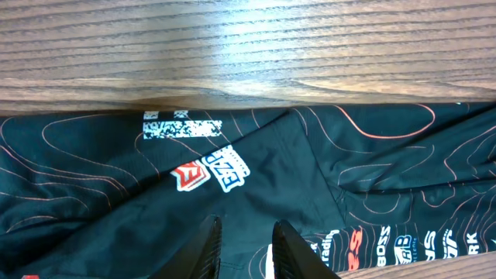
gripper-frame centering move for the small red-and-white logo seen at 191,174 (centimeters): 4.0 to the left, 3.0 down
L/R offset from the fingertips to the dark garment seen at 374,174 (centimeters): 10.8 to the right
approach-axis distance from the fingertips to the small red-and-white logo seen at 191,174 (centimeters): 8.1
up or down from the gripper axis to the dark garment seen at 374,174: down
